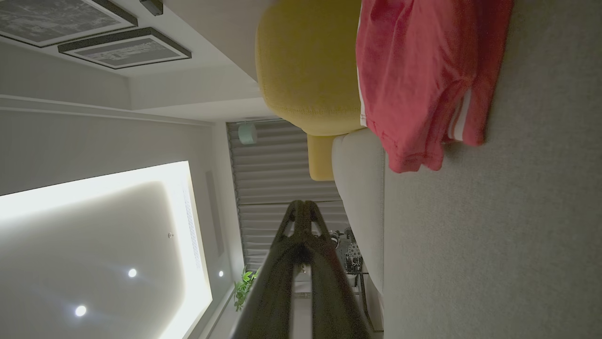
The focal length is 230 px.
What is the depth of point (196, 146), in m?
3.605
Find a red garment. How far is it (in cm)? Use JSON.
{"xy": [423, 70], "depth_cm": 17.3}
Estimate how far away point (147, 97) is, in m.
1.932
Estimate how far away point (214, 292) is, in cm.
375.1
